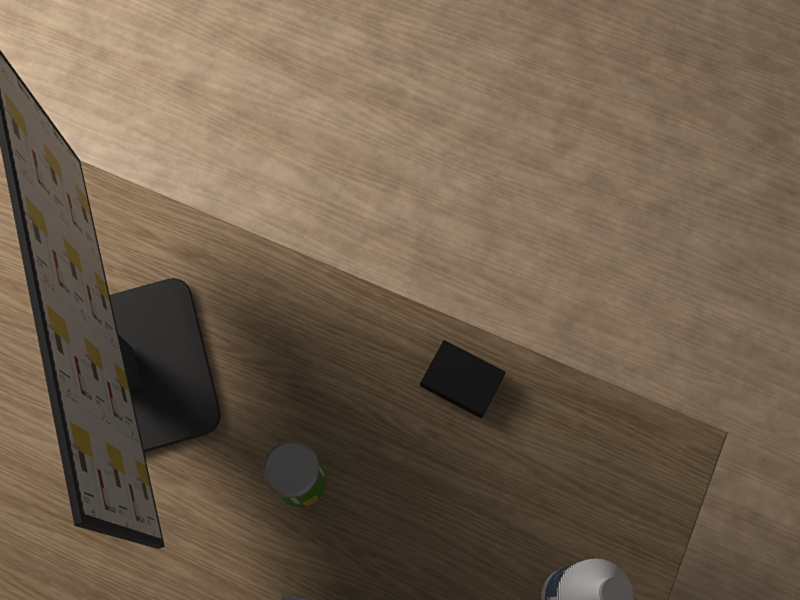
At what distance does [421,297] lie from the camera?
6.802 feet

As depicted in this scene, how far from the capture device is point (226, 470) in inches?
52.99

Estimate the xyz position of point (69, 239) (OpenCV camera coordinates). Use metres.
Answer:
(-0.361, -0.066, 1.144)

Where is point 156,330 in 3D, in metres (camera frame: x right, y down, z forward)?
(-0.323, 0.041, 1.391)

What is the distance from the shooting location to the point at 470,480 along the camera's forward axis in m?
1.34

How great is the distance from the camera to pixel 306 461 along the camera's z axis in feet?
4.02

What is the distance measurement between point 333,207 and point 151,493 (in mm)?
1031

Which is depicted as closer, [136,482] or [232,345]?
[136,482]

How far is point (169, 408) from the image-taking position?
136.0cm

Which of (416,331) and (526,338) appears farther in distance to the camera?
(526,338)

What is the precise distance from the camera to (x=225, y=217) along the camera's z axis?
2.13 meters

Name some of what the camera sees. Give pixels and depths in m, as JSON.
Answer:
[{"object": "monitor", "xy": [92, 337], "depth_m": 1.122}, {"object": "box", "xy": [462, 379], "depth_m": 1.351}]

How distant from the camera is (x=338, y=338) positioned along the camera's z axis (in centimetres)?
139.5

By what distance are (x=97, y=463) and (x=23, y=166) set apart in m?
0.30

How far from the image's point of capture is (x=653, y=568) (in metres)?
1.30

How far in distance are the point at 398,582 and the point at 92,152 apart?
1.26 meters

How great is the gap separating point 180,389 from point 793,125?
144.7 centimetres

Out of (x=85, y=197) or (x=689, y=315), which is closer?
(x=85, y=197)
